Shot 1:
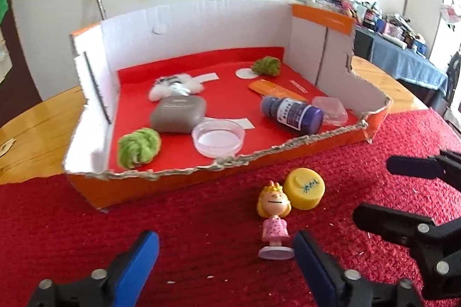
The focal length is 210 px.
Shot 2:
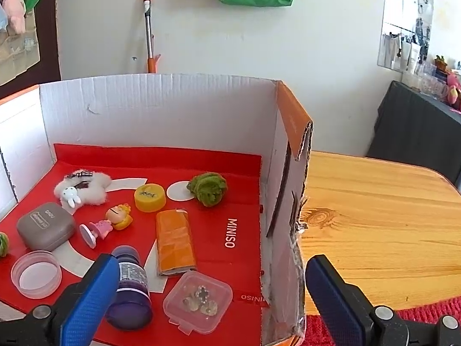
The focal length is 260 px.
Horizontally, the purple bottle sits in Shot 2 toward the left.
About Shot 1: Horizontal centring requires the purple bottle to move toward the left.
